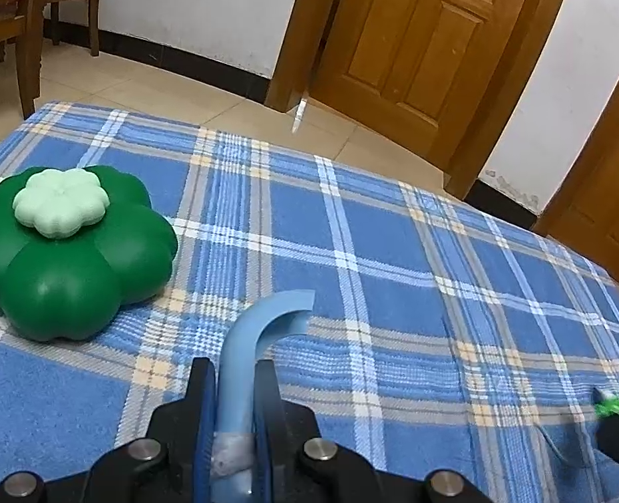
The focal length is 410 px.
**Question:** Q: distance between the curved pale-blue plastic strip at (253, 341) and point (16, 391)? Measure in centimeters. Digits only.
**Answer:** 8.7

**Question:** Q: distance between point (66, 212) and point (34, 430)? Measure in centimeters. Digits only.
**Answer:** 8.0

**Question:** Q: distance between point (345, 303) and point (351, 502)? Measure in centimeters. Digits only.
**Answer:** 14.1

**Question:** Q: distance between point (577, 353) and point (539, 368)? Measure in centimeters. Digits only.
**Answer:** 5.8

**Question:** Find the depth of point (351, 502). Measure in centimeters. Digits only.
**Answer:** 6.0

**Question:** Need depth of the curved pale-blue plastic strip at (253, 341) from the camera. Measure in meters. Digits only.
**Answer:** 0.117

